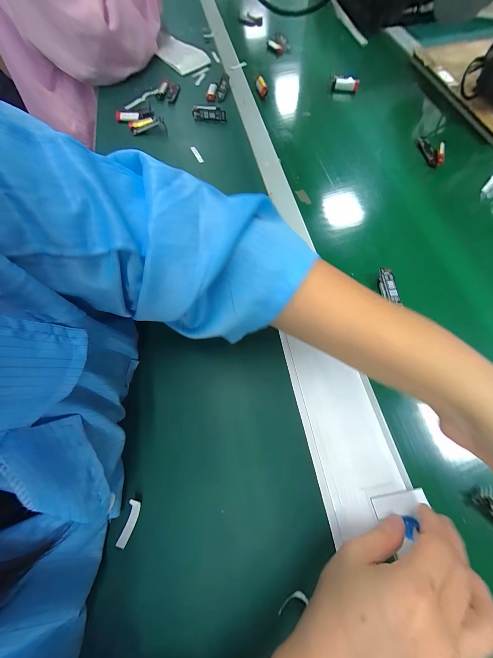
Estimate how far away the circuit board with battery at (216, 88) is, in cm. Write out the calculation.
Edge pixels: (224, 73), (213, 102)
True size ≈ 7.0 cm
Size in pixels = √((224 - 213)² + (102 - 73)²) = 31 px
Focal length ≈ 230 px
Depth = focal length × true size / size in pixels = 230 × 7.0 / 31 = 51.9 cm
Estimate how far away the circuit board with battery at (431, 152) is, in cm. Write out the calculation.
Edge pixels: (418, 137), (441, 165)
True size ≈ 6.5 cm
Size in pixels = √((441 - 418)² + (165 - 137)²) = 36 px
Depth = focal length × true size / size in pixels = 230 × 6.5 / 36 = 41.5 cm
